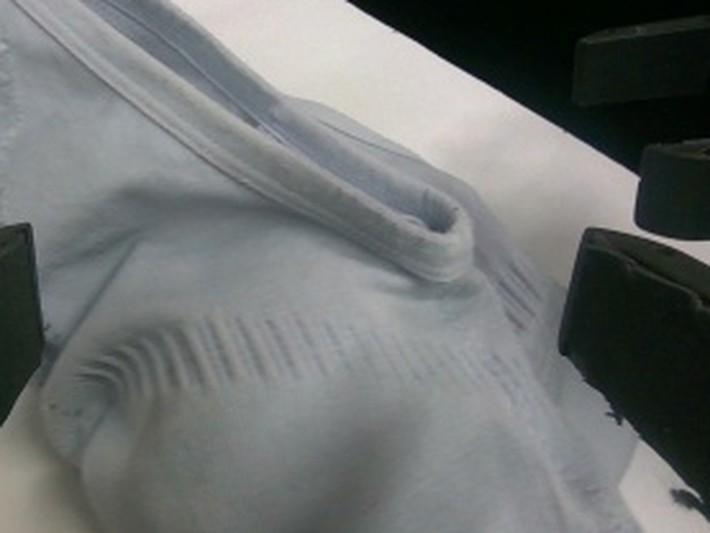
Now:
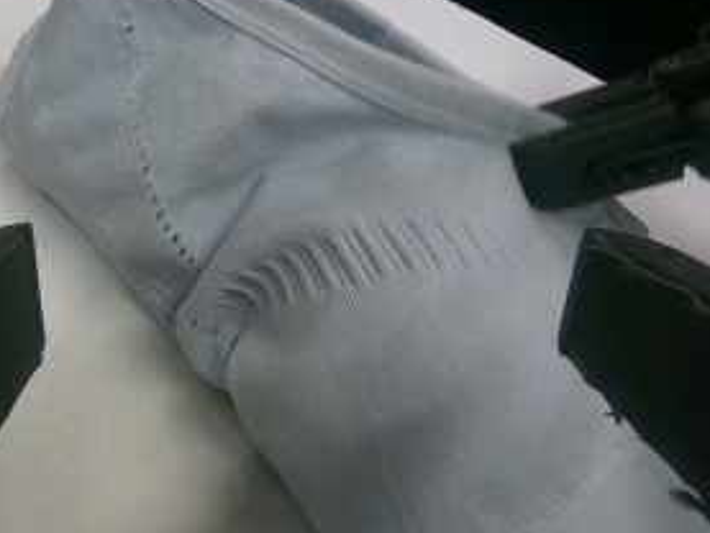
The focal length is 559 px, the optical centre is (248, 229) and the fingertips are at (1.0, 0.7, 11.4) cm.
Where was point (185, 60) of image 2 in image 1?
[59, 124]
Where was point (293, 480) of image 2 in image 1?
out of view
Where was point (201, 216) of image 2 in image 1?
[66, 289]
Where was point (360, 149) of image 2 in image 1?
[233, 235]
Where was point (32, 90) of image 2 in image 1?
out of view
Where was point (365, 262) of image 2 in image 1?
[216, 362]
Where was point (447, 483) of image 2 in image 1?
out of view
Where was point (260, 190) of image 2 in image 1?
[124, 269]
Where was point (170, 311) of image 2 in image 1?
[37, 387]
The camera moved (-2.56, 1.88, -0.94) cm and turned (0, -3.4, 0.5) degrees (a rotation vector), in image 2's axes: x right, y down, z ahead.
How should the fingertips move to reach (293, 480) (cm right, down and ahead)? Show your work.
Same point in image 1: out of view, so can't triangulate
Depth ≈ 13.9 cm
Right of the camera = (x - centre x) × depth / focal length = (293 - 248) × 13.9 / 559 = 1.1 cm
Down from the camera = (y - centre y) × depth / focal length = (480 - 229) × 13.9 / 559 = 6.2 cm
From the fingertips = (right, down, depth) - fingertips = (1.1, 6.2, 13.9) - (1.0, 0.7, 11.4) = (0.1, 5.5, 2.5) cm
If I closed now, would that point be between the fingertips? no
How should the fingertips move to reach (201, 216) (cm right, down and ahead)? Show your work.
Same point in image 1: (66, 289)
Lens distortion: small
Corrected for the turn = (66, 289) rotated by (0, 3.4, -0.5) degrees = (103, 289)
Disparity in x = 103 - 201 = -98 px
Pixels from centre = 103 - 248 = -145 px
Depth = (focal length × move right - pixels from centre × move ahead) / disparity = (559 × (-2.56) - (-145) × (-0.94)) / (-98) = (-1431.04 - 136.3) / (-98) = -1567.34 / (-98) = 16.0 cm
Right of the camera = (x - centre x) × depth / focal length = (201 - 248) × 16.0 / 559 = -1.3 cm
Down from the camera = (y - centre y) × depth / focal length = (216 - 229) × 16.0 / 559 = -0.4 cm
From the fingertips = (right, down, depth) - fingertips = (-1.3, -0.4, 16.0) - (1.0, 0.7, 11.4) = (-2.3, -1.1, 4.6) cm
If I closed now, would that point be between the fingertips? no
